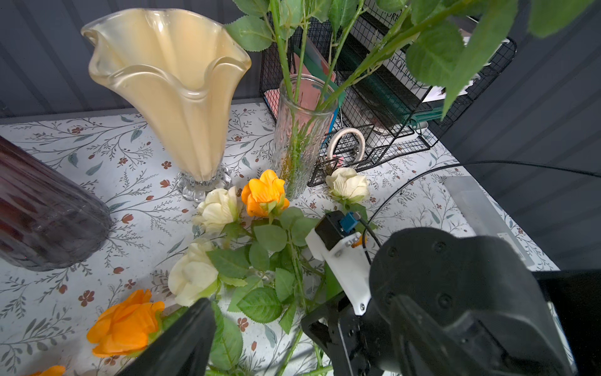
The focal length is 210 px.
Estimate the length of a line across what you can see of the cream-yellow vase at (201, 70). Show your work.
Real span ≈ 12.0 cm
Edges: (143, 116), (236, 43)
Apparent span = √((236 - 143)² + (116 - 43)²) = 118 px
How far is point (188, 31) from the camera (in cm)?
24.8
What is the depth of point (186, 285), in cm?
25.6
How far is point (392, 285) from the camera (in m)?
0.113
